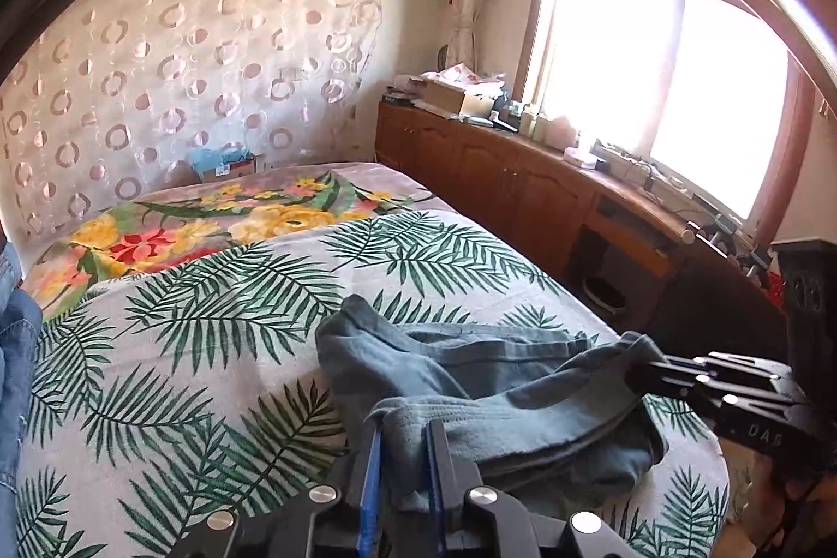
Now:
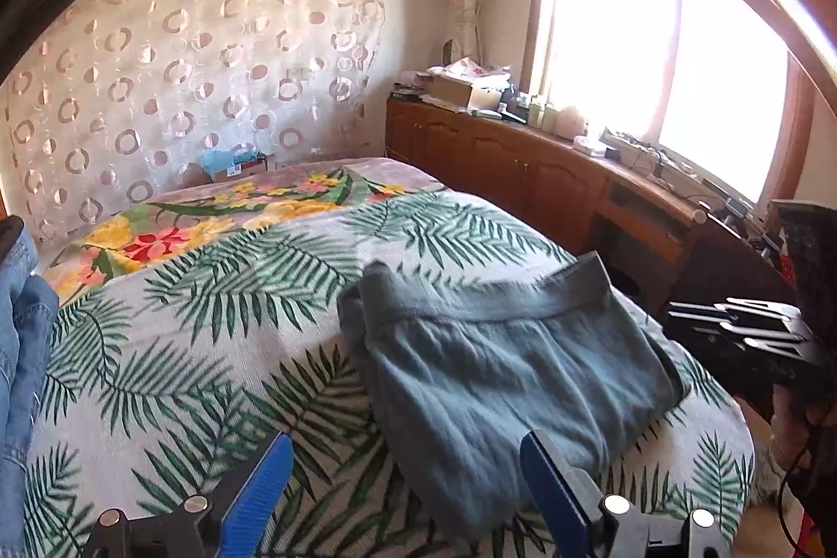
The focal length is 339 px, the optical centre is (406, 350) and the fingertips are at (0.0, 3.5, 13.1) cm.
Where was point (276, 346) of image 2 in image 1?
[255, 378]
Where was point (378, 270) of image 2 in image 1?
[356, 304]
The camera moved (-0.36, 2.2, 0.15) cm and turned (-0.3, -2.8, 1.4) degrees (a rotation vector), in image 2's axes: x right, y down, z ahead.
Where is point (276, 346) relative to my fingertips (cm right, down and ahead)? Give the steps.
In image 1: (255, 378)
Lens distortion: too large to triangulate
Estimated depth: about 20.3 cm
Right of the camera: about -8.2 cm
Down from the camera: about -0.3 cm
From the fingertips = (right, down, depth) - fingertips = (-8.2, -0.3, 20.3) - (0.0, 3.5, 13.1) = (-8.2, -3.8, 7.2) cm
Is that point where the fingertips would close? no
